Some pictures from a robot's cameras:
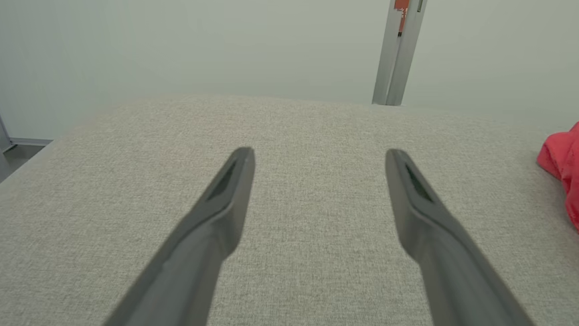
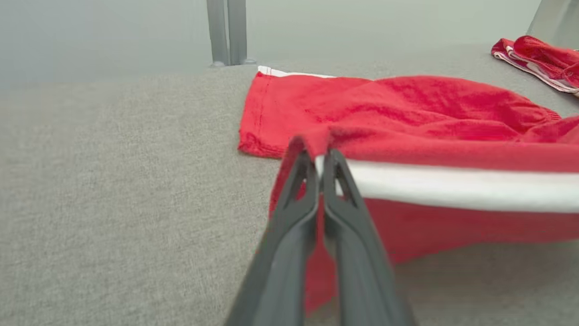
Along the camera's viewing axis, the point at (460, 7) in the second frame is 85 cm out.
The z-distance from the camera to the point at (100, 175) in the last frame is 25 cm.
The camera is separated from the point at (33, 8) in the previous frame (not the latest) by 71 cm.
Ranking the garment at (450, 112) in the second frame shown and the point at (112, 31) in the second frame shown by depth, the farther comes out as the point at (112, 31) in the second frame shown.
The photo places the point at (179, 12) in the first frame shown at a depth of 70 cm.
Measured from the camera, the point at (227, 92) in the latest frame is 36 cm away.
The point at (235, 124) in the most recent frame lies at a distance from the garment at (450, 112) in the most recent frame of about 22 cm.
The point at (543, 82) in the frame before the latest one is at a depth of 75 cm.
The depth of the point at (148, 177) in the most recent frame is 25 cm.
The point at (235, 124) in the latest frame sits 31 cm from the camera.
